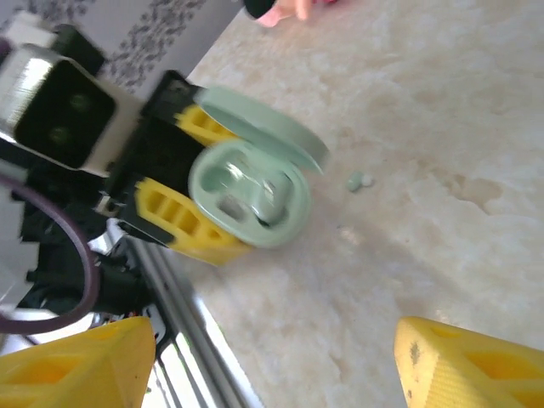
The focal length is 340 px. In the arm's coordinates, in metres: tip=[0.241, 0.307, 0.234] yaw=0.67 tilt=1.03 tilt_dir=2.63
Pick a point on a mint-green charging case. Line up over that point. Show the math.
Mint-green charging case: pixel (248, 197)
Spot straight below the gripper: (425, 359)
Offset right in the picture ≈ -0.025 m
Offset up in the picture ≈ 0.059 m
Picture right, in the arm's axes = (cos(yaw), sin(yaw)) = (cos(0.67), sin(0.67)) = (0.784, 0.621)
Picture up, in the arm's axes = (-sin(yaw), cos(yaw)) = (-0.621, 0.784)
Move = offset right × picture right + offset up × picture up = -0.025 × (0.784, 0.621) + 0.059 × (-0.621, 0.784) = (-0.056, 0.031) m
Target = tip + move = (0.241, 0.307) + (-0.056, 0.031) = (0.185, 0.338) m
Distance to move = √((-0.056)² + 0.031²) = 0.064 m
Lined up already (within 0.02 m)? 0.064 ≥ 0.02, so no
